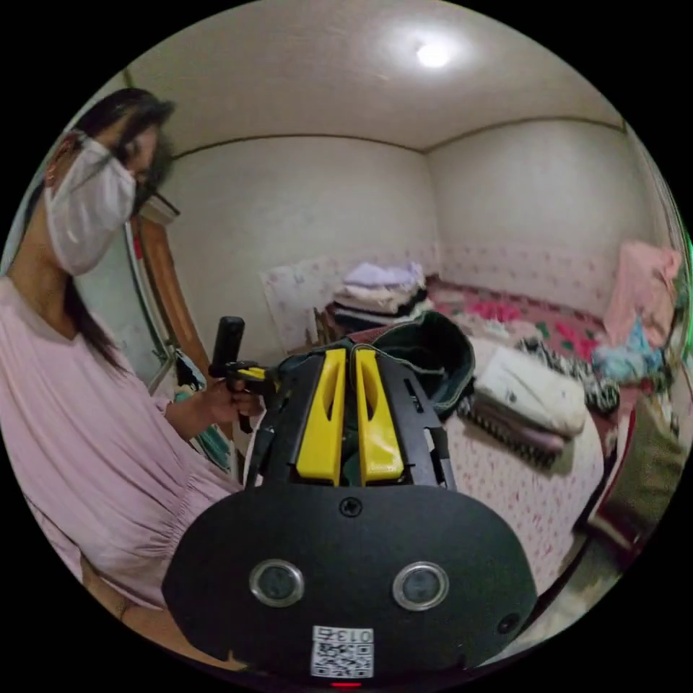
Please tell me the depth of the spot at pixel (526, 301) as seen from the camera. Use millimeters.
1705mm

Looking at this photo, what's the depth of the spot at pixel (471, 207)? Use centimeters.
200.1cm

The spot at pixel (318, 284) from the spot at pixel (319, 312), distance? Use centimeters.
32.7cm

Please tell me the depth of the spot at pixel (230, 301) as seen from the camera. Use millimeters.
1870mm

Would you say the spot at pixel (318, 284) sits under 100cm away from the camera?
No

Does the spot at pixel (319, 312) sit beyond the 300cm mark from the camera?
No

